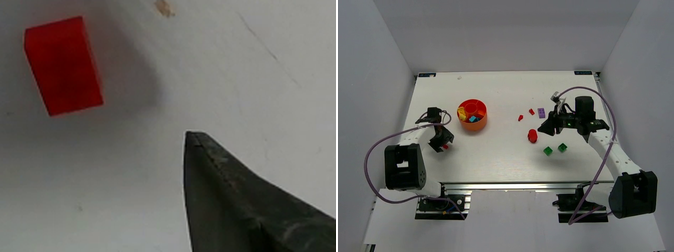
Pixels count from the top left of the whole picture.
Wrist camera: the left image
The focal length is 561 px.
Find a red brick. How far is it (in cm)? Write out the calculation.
Pixel: (63, 66)
Endpoints: (50, 23), (75, 111)
Span in pixels = sqrt((75 - 50)**2 + (111 - 23)**2) = 91 px
Physical span ~ 2.6 cm
Distance from the camera = focal length * physical span / span in pixels = 561 * 2.6 / 91 = 16.0 cm
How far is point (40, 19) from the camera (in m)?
0.150
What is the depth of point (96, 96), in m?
0.155
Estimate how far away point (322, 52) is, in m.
0.161
